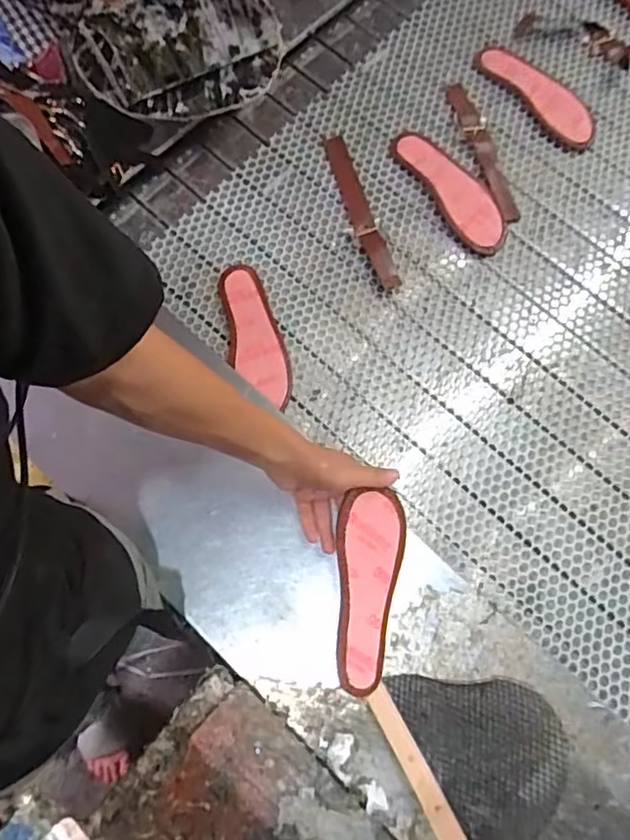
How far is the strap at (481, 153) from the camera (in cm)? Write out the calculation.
Edge pixels: (454, 83), (514, 223)
Real span ≈ 21.9 cm
Span in pixels = sqrt((514 - 454)^2 + (223 - 83)^2) = 152 px
Focal length ≈ 600 px
Depth = focal length * real span / span in pixels = 600 * 21.9 / 152 = 86.4 cm
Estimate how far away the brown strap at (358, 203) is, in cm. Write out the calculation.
Edge pixels: (328, 138), (391, 290)
Real span ≈ 23.2 cm
Span in pixels = sqrt((391 - 328)^2 + (290 - 138)^2) = 165 px
Depth = focal length * real span / span in pixels = 600 * 23.2 / 165 = 84.4 cm
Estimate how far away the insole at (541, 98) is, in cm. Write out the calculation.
Edge pixels: (487, 47), (591, 141)
Real span ≈ 20.9 cm
Span in pixels = sqrt((591 - 487)^2 + (141 - 47)^2) = 140 px
Depth = focal length * real span / span in pixels = 600 * 20.9 / 140 = 89.6 cm
